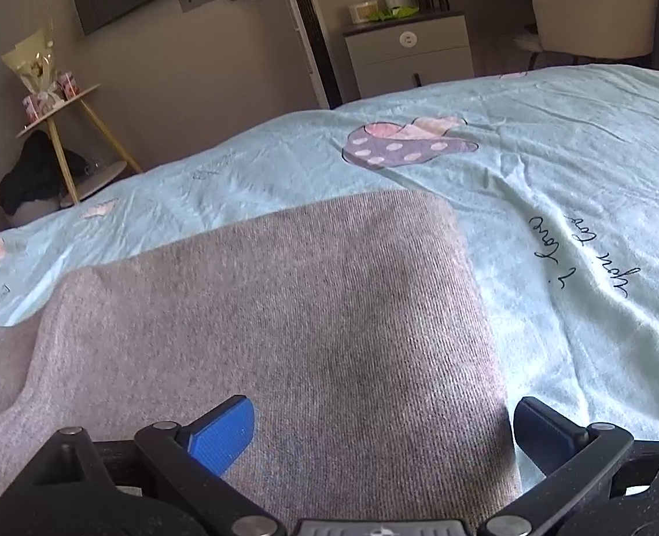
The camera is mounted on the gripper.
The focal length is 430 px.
1. i need the depth for the pants at pixel [284, 325]
In inches, please. Reply in plain English.
About 8.4 in from the camera.
2. What's the depth to the bed at pixel [637, 232]? In inches, please. Reply in plain English.
It's roughly 8.9 in from the lens.
3. What depth would a depth sensor at the camera report for the point at [479, 225]? In inches, please. Reply in plain English.
11.3 in, roughly.
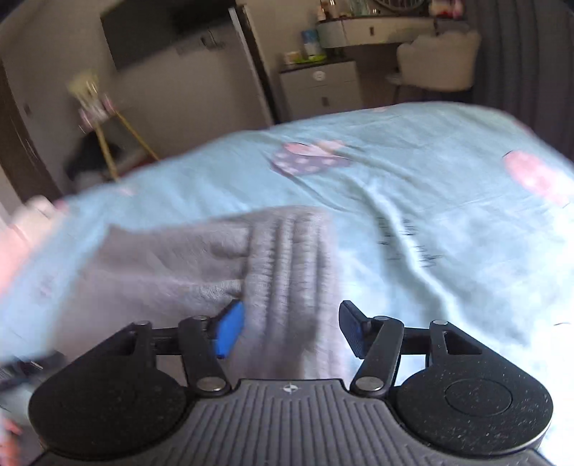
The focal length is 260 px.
4. i need the depth for the white chair at pixel [438, 61]
In inches, please. Reply in plain English.
About 35.0 in from the camera.
5. What's the depth to the point at [378, 288]? In inches, please. Reply in plain English.
It's roughly 9.2 in from the lens.
6. What depth would a depth sensor at the camera report for the drawer cabinet at pixel [319, 90]? In inches, please. Reply in plain English.
49.1 in, roughly.
